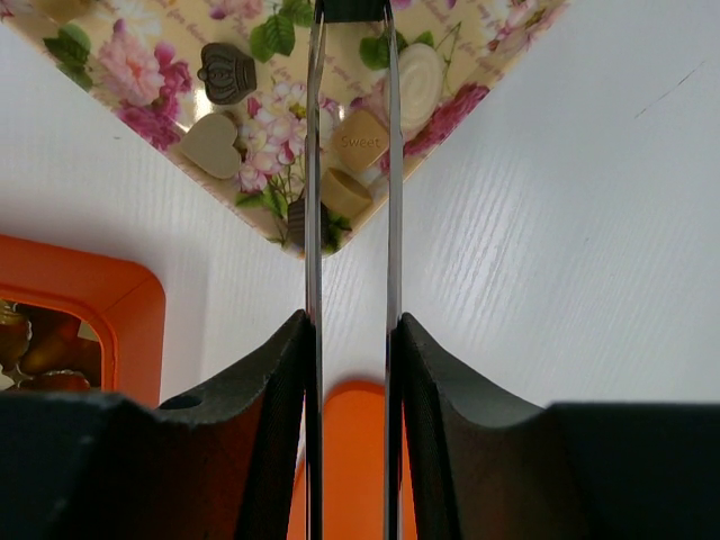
Prompt: If an object sitting exactly at the photo's centre swapped places with the pale heart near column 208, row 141, which way would that object move, left or right?
(1) left
(2) right
Response: (1)

Prompt: Which edge of the image, right or left, is the pale heart closer to than the gripper is?
(1) right
(2) left
Response: (2)

